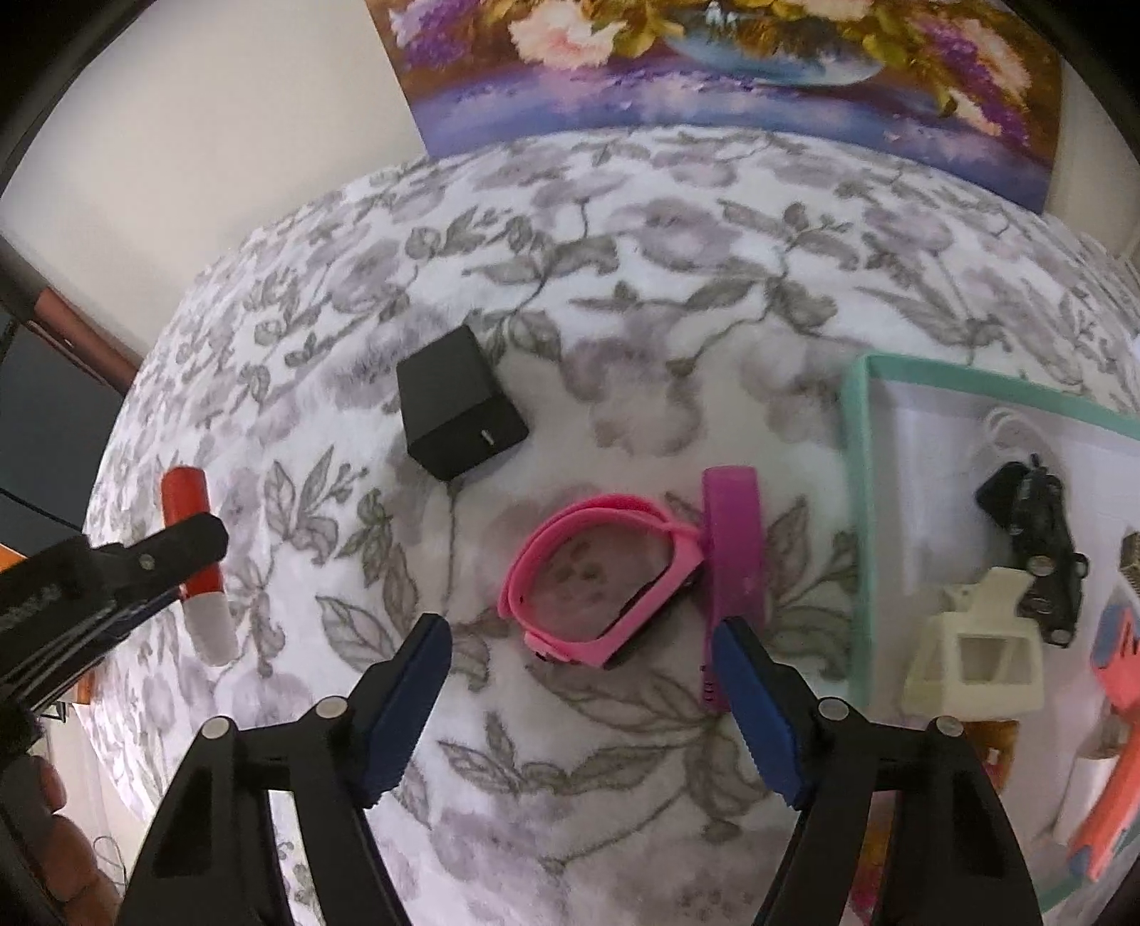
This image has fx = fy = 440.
the pink watch @ (631, 512) how wide

Approximately 6.1 cm

How far away from the viewer does the pink watch @ (631, 512) sit?

Approximately 14.1 cm

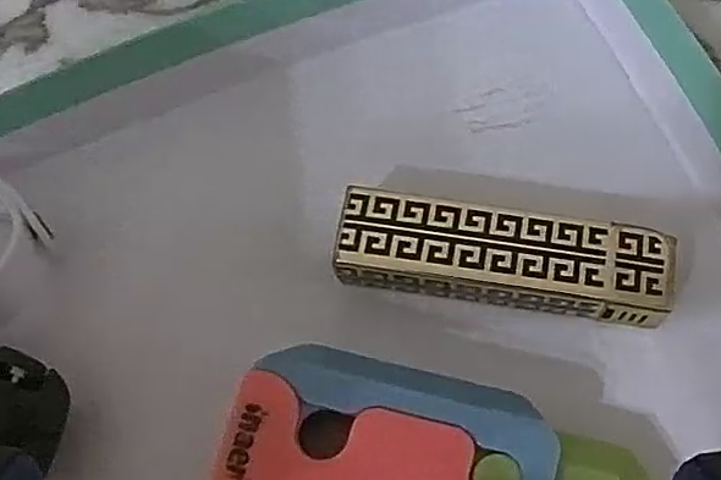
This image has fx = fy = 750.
the gold-and-black patterned box how wide

Approximately 2.2 cm

How far away from the viewer does the gold-and-black patterned box sit?

Approximately 17.4 cm

